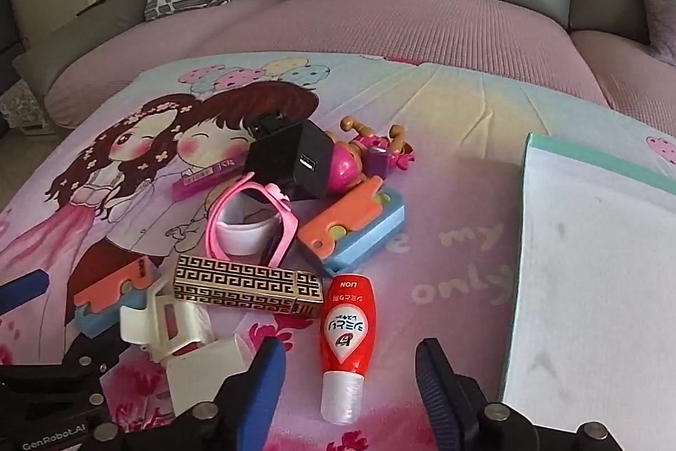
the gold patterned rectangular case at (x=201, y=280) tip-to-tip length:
3.1 inches
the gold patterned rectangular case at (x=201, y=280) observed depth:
6.4 inches
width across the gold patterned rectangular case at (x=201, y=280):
0.9 inches
